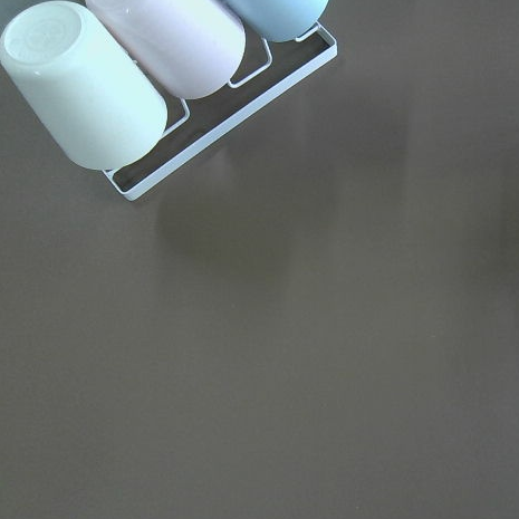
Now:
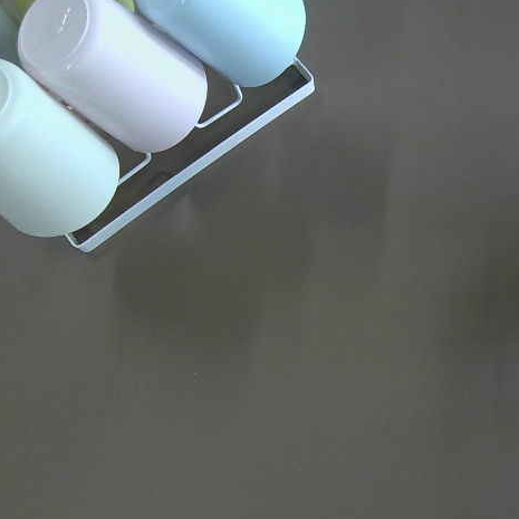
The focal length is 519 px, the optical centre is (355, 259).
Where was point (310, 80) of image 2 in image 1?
[333, 45]
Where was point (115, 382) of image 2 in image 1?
[160, 316]
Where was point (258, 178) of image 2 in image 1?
[287, 132]
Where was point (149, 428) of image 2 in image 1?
[191, 356]
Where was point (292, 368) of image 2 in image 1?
[323, 301]
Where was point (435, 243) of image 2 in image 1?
[453, 187]
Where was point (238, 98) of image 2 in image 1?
[267, 61]
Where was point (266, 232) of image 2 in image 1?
[295, 181]
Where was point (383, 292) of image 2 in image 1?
[405, 232]
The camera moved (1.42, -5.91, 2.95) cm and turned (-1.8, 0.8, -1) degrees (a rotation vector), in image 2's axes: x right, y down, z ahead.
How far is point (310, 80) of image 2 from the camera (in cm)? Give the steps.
In image 1: (333, 45)
Lens distortion: small
With the camera's turn undone = (333, 45) rotated by (1.8, -0.8, 1) degrees = (329, 25)
Parallax in y = 25 - 80 = -55 px
Pixels from centre = 25 - 259 = -234 px
Depth = (focal length * move down - pixels from centre * move ahead) / parallax = (519 * (-5.91) - (-234) * 2.95) / (-55) = (-3067.29 - (-690.3)) / (-55) = -2376.99 / (-55) = 43.2 cm
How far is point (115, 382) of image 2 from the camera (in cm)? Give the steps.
In image 1: (160, 316)
Lens distortion: small
With the camera's turn undone = (160, 316) rotated by (1.8, -0.8, 1) degrees = (151, 296)
Parallax in y = 296 - 382 = -86 px
Pixels from centre = 296 - 259 = 37 px
Depth = (focal length * move down - pixels from centre * move ahead) / parallax = (519 * (-5.91) - 37 * 2.95) / (-86) = (-3067.29 - 109.15) / (-86) = -3176.44 / (-86) = 36.9 cm
